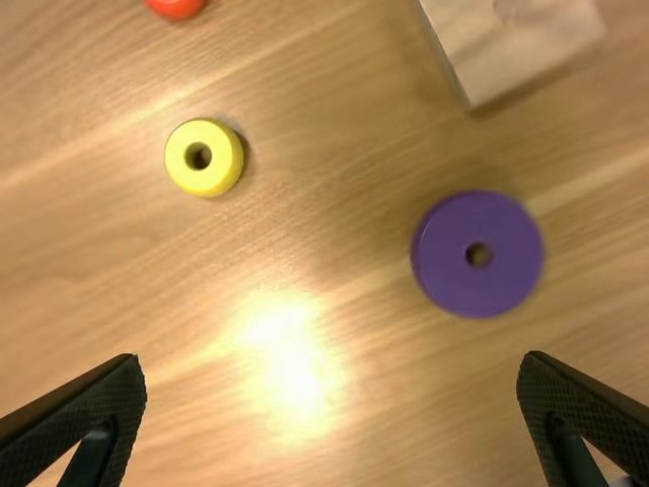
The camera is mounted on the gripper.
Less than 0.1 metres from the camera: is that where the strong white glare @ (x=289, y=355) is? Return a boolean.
False
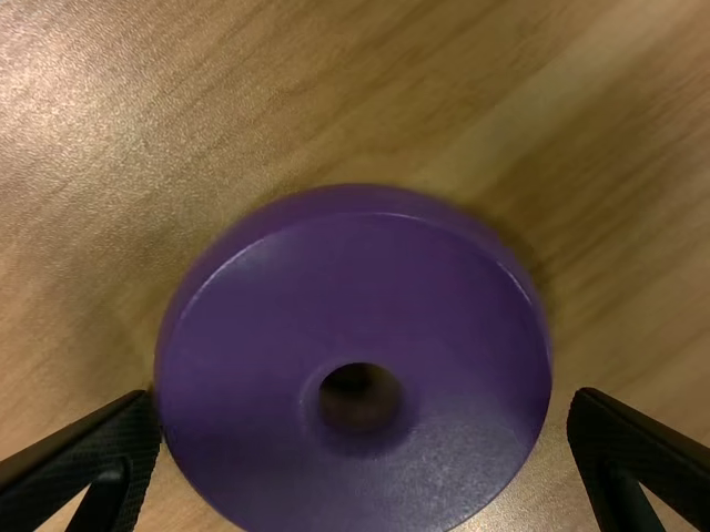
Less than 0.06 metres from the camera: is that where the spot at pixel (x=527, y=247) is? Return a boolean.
False
